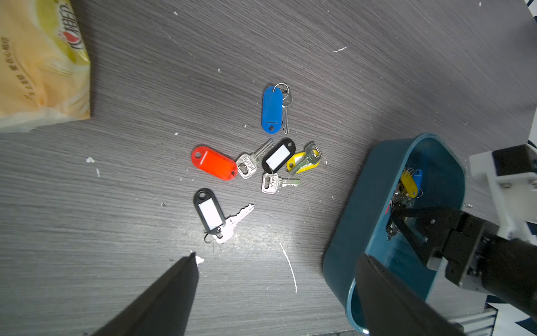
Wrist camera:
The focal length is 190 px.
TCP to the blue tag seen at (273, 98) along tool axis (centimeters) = 15.5
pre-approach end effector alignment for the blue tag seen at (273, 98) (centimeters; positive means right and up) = (0.1, 5.3)
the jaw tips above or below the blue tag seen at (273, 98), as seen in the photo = below
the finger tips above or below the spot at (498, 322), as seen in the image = above
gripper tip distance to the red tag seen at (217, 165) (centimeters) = 12.6
